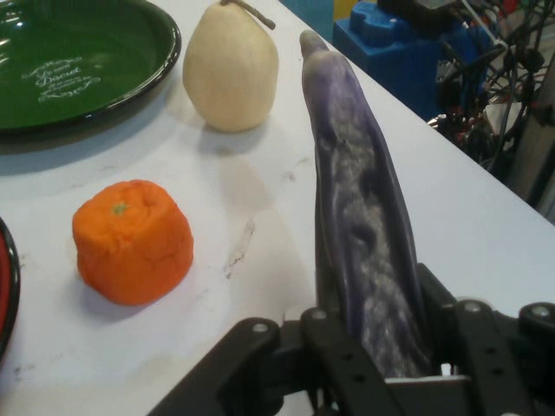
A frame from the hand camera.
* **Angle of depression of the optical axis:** 45 degrees
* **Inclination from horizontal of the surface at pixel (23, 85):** 2 degrees
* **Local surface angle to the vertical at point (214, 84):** 7 degrees
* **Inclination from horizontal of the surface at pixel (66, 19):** 35 degrees
